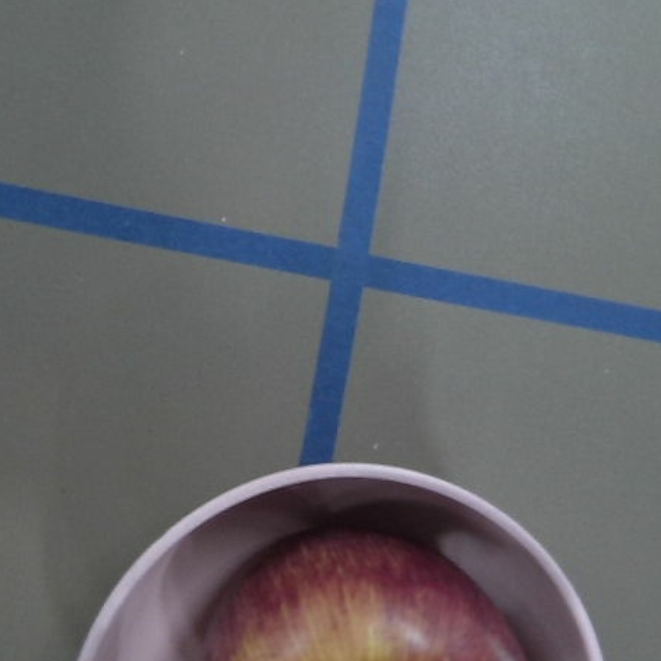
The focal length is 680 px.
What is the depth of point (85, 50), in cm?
20.1
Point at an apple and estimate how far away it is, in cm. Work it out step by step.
Location: (345, 610)
Endpoints: (213, 611), (499, 611)
Span in pixels = 499 - 213 = 286 px
True span ≈ 7.5 cm
Depth = focal length * true span / span in pixels = 680 * 7.5 / 286 = 17.8 cm
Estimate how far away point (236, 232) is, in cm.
20.4
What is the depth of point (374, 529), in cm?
18.7
